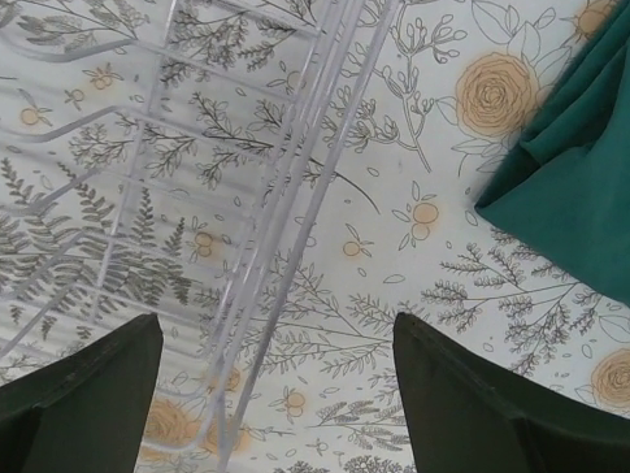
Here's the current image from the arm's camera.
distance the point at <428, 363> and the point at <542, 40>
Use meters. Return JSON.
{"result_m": 0.198}
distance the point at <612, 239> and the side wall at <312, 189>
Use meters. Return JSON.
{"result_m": 0.142}
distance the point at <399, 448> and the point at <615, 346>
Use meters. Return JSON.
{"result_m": 0.137}
